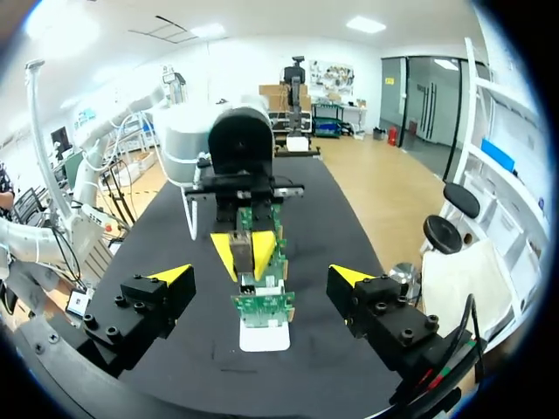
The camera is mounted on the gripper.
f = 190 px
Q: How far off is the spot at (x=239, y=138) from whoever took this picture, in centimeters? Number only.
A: 19.4
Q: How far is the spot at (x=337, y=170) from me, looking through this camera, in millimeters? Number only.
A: 2350
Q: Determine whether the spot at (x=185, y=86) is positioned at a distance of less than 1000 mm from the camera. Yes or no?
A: No.
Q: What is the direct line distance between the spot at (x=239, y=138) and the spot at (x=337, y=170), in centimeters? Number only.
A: 239.6
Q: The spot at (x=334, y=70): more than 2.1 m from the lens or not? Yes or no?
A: Yes.
